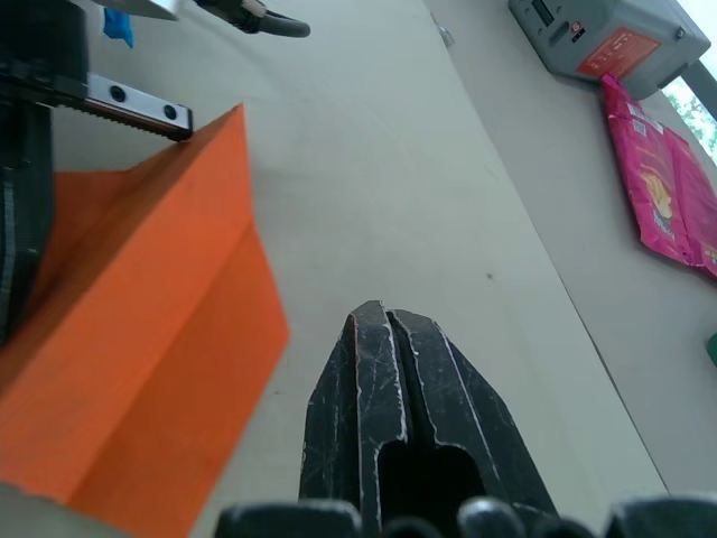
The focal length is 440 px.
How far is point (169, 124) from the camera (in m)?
0.159
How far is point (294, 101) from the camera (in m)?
0.245
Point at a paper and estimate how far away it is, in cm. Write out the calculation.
Position in the image: (156, 326)
Edges: (87, 513), (220, 117)
Span in the image = √((220 - 87)² + (513 - 117)²) = 418 px
Real span ≈ 13.1 cm
Distance from the camera = focal length × real span / span in the image = 440 × 13.1 / 418 = 13.8 cm
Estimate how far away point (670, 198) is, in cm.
42.4
